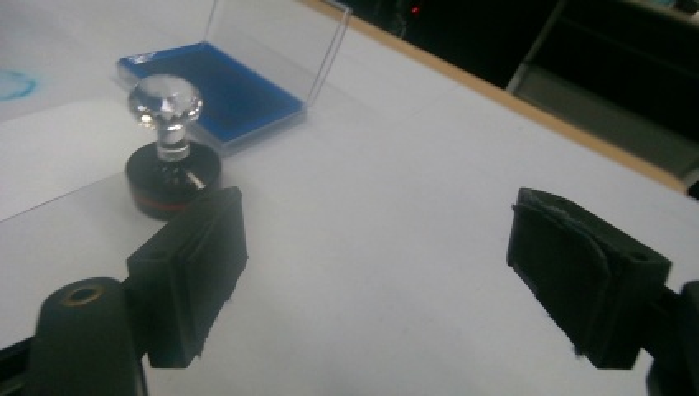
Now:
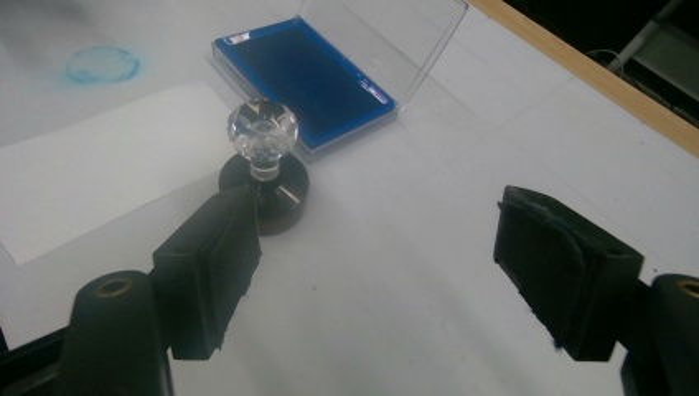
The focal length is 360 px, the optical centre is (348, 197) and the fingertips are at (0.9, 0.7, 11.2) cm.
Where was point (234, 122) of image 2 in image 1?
[135, 96]
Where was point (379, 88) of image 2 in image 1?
[285, 93]
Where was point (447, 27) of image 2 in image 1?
[332, 41]
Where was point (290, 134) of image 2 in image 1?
[194, 105]
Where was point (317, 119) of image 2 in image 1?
[227, 118]
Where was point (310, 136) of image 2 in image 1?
[222, 130]
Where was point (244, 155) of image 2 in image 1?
[152, 140]
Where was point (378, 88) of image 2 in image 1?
[283, 93]
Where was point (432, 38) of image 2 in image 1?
[321, 51]
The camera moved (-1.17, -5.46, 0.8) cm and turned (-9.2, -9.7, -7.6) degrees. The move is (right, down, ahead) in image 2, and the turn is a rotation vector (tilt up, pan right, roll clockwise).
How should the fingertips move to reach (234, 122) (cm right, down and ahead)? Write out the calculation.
In image 1: (135, 96)
Lens distortion: small
Without the rotation = (135, 96) rotated by (9.2, 9.7, 7.6) degrees = (218, 18)
Parallax in y = 18 − 122 = -104 px
Pixels from centre = 18 − 197 = -179 px
Depth = (focal length × move down − pixels from centre × move ahead) / parallax = (360 × (-5.46) − (-179) × 0.8) / (-104) = (-1965.6 − (-143.2)) / (-104) = -1822.4 / (-104) = 17.5 cm
Right of the camera = (x − centre x) × depth / focal length = (234 − 348) × 17.5 / 360 = -5.5 cm
Down from the camera = (y − centre y) × depth / focal length = (122 − 197) × 17.5 / 360 = -3.6 cm
Offset = (right, down, depth) − fingertips = (-5.5, -3.6, 17.5) − (0.9, 0.7, 11.2) = (-6.4, -4.3, 6.3) cm
Is that point where the fingertips would close? no
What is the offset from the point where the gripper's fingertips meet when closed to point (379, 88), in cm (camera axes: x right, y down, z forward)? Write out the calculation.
In image 1: (285, 93)
Lens distortion: small
Without the rotation = (285, 93) rotated by (9.2, 9.7, 7.6) degrees = (363, 25)
Parallax in y = 25 − 88 = -63 px
Pixels from centre = 25 − 197 = -172 px
Depth = (focal length × move down − pixels from centre × move ahead) / parallax = (360 × (-5.46) − (-172) × 0.8) / (-63) = (-1965.6 − (-137.6)) / (-63) = -1828 / (-63) = 29.0 cm
Right of the camera = (x − centre x) × depth / focal length = (379 − 348) × 29.0 / 360 = 2.5 cm
Down from the camera = (y − centre y) × depth / focal length = (88 − 197) × 29.0 / 360 = -8.8 cm
Offset = (right, down, depth) − fingertips = (2.5, -8.8, 29.0) − (0.9, 0.7, 11.2) = (1.6, -9.5, 17.8) cm
Is that point where the fingertips would close? no
